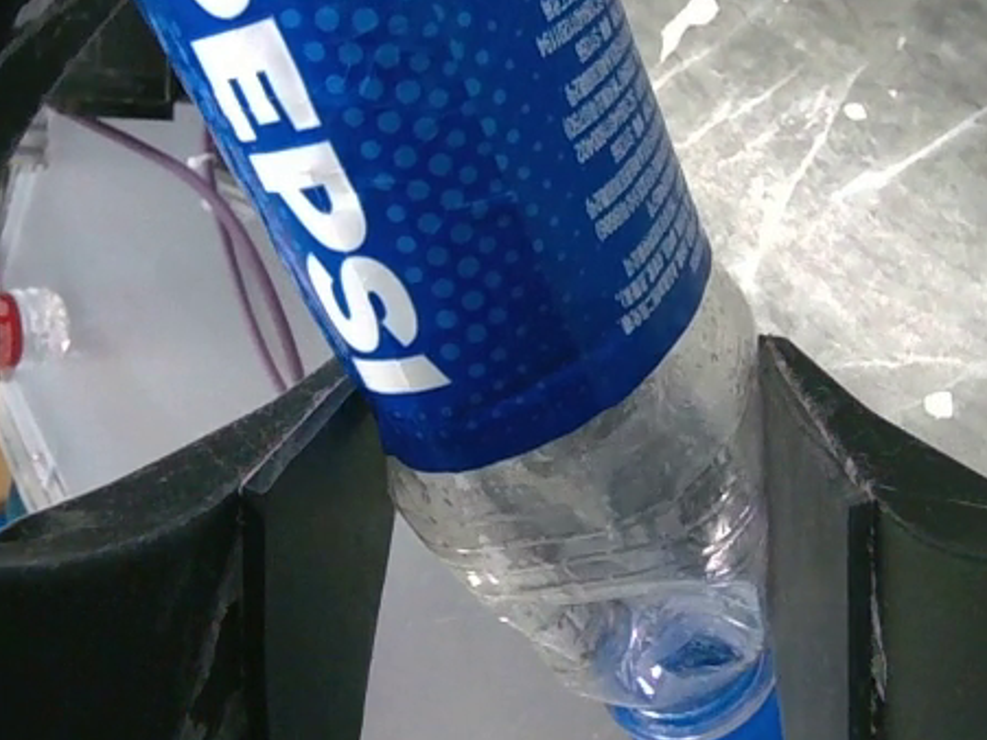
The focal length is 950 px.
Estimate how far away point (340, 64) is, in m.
0.09
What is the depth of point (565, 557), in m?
0.12
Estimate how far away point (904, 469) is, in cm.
8.7
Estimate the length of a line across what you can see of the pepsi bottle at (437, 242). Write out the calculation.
Physical size ≈ 4.3 cm
Edge pixels: (311, 309), (661, 124)
Apparent size = √((661 − 311)² + (309 − 124)²) = 396 px
